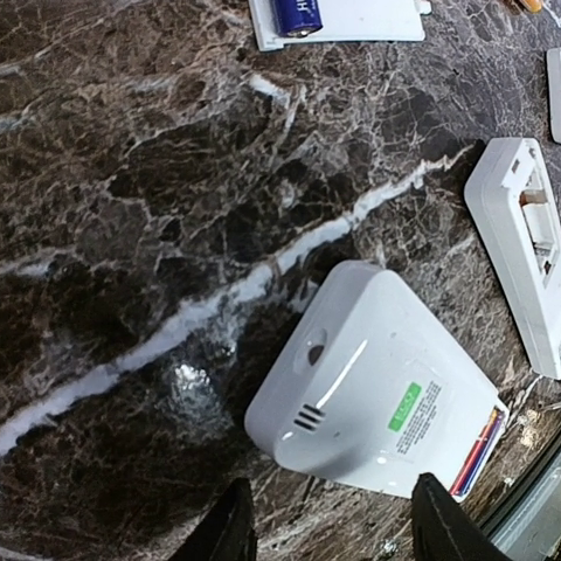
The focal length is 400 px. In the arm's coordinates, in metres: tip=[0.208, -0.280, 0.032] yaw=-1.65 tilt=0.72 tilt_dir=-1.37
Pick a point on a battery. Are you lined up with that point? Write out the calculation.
Battery: pixel (297, 16)
Spot straight below the gripper: (324, 486)
Gap right in the image ≈ 0.000 m
Gap up in the image ≈ 0.113 m
Image right, in the arm's axes = (cos(yaw), sin(yaw)) = (cos(-1.65), sin(-1.65)) = (-0.079, -0.997)
Image up, in the arm's axes = (-sin(yaw), cos(yaw)) = (0.997, -0.079)
Move = gap right × image right + gap up × image up = 0.000 × (-0.079, -0.997) + 0.113 × (0.997, -0.079) = (0.113, -0.009) m
Target = tip + move = (0.208, -0.280) + (0.113, -0.009) = (0.321, -0.289) m
Distance to move = √(0.113² + (-0.009)²) = 0.113 m
Lined up (within 0.02 m)? 0.113 ≥ 0.02, so no
